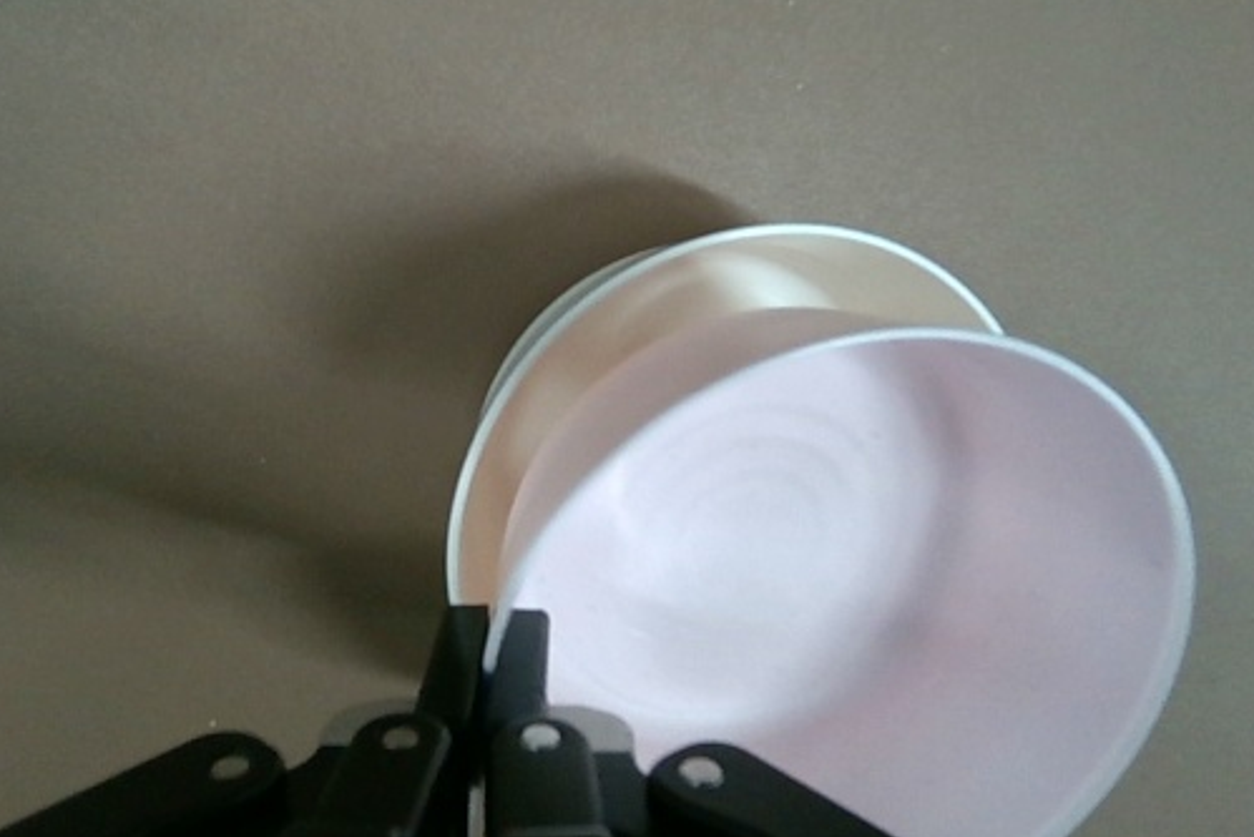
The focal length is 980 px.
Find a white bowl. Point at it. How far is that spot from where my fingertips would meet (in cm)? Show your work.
Where the fingertips would meet: pixel (494, 705), depth ≈ 16.4 cm
White bowl: pixel (890, 564), depth ≈ 20.4 cm
Ahead = object depth − fingertip depth = 20.4 − 16.4 = 4.0 cm
Right of the fingertips ≈ 8.1 cm
Down from the fingertips ≈ -1.5 cm
Straight-line distance = √(ahead² + right² + down²) = √(4.0² + 8.1² + (-1.5)²) = 9.2 cm
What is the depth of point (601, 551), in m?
0.190
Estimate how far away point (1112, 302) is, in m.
0.230
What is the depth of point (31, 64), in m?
0.171
